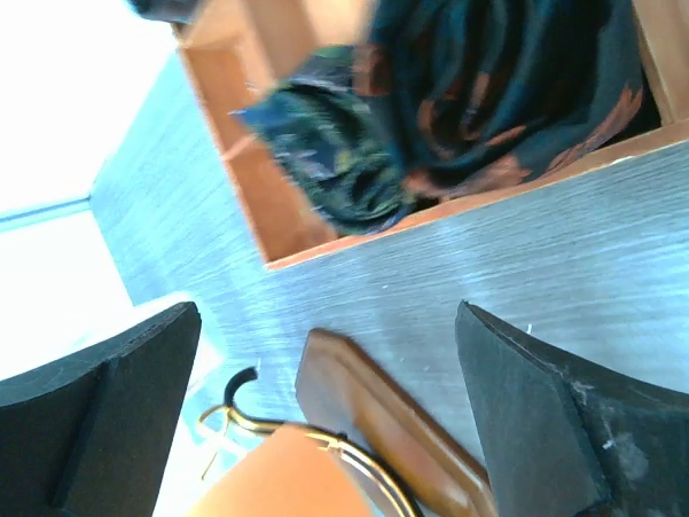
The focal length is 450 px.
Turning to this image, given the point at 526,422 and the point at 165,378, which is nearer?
the point at 526,422

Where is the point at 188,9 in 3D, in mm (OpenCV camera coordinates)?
(-104, -165, 294)

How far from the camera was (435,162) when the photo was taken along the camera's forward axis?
0.167 meters

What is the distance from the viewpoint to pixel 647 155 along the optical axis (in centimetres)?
18.1

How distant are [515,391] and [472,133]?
3.70 inches

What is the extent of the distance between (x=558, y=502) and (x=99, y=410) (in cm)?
8.9

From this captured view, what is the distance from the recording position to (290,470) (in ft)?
0.686

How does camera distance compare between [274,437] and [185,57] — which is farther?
[185,57]

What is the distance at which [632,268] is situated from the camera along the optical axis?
0.654 feet

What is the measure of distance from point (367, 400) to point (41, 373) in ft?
0.970

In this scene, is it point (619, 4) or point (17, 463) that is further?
point (619, 4)

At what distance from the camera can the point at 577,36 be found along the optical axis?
131mm

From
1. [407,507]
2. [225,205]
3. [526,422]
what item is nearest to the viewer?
[526,422]

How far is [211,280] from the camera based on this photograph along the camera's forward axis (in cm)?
53.0

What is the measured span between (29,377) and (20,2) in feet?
1.228

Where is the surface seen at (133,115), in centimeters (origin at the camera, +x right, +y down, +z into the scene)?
(-25.4, -17.3, 53.2)

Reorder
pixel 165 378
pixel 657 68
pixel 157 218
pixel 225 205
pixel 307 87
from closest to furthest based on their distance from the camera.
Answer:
pixel 165 378, pixel 657 68, pixel 307 87, pixel 225 205, pixel 157 218

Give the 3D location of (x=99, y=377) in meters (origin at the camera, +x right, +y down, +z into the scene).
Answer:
(-0.048, 0.023, 0.085)

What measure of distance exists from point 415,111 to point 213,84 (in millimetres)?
207

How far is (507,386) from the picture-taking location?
0.108 metres

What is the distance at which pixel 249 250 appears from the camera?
44.1cm

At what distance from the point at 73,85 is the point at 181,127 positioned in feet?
0.421

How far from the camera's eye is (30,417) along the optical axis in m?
0.066
